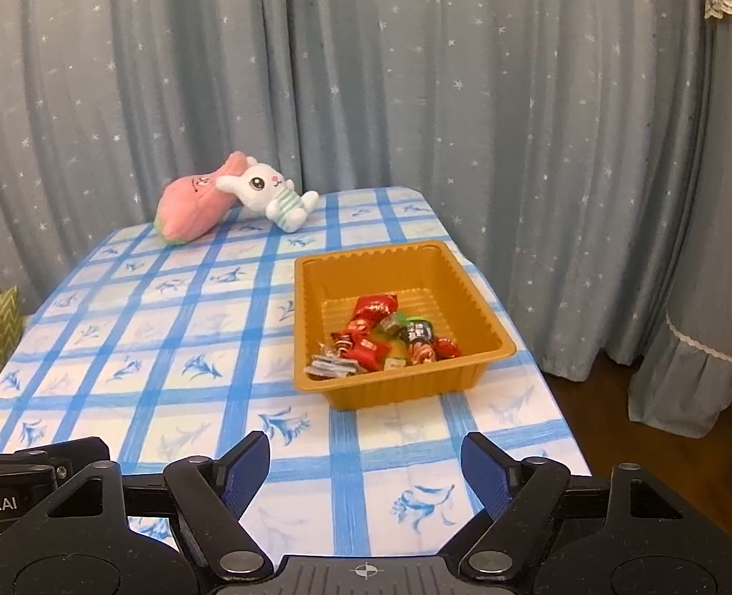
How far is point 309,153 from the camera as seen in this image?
3.271 ft

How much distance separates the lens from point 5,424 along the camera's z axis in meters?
0.408

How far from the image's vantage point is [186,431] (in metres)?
0.409

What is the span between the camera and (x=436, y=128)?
3.301 feet

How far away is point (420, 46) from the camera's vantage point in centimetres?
88.9

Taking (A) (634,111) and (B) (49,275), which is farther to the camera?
(B) (49,275)

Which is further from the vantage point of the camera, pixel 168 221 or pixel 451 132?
pixel 451 132

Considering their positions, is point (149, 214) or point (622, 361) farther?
point (622, 361)

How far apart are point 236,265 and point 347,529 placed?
0.518m

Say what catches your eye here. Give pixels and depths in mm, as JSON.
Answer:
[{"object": "orange plastic tray", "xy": [322, 286], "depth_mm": 594}, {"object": "pink plush", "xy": [194, 209], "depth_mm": 774}, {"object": "white rabbit plush", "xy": [273, 195], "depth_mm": 777}, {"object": "blue-checked tablecloth", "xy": [168, 343], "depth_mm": 546}]

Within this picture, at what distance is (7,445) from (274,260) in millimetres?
519

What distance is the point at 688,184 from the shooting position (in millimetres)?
1043

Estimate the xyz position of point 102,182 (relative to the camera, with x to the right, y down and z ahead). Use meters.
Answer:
(-0.696, -0.323, 0.953)

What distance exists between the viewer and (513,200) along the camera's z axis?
115.3 cm

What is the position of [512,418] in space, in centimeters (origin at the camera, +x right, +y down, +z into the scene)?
(14.7, 11.8, 39.4)

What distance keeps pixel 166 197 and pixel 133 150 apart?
295mm

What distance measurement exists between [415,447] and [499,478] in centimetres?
29.8

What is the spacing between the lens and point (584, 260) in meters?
1.188
